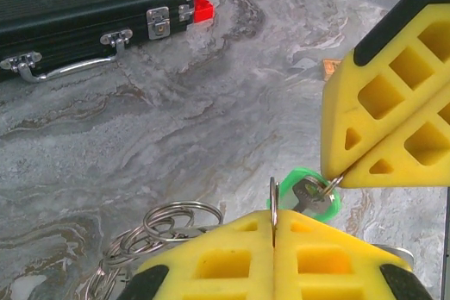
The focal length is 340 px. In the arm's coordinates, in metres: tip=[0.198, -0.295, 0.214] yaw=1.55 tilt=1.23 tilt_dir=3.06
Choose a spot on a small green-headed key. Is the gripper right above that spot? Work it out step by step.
Small green-headed key: at (308, 197)
Spot straight below the gripper: below the picture
Error right in the picture ≈ 0.014 m
Error up in the picture ≈ 0.016 m
Picture right, in the arm's axes = (cos(yaw), sin(yaw)) = (cos(1.55), sin(1.55)) = (0.021, 1.000)
Picture up, in the arm's axes = (-sin(yaw), cos(yaw)) = (-1.000, 0.021)
Move = error right * picture right + error up * picture up = 0.014 * (0.021, 1.000) + 0.016 * (-1.000, 0.021) = (-0.016, 0.014) m
Goal = tip + move = (0.198, -0.295) + (-0.016, 0.014) = (0.182, -0.281) m
Length of the move = sqrt((-0.016)^2 + 0.014^2) = 0.021 m
Lined up (within 0.02 m)? 0.021 >= 0.02, so no
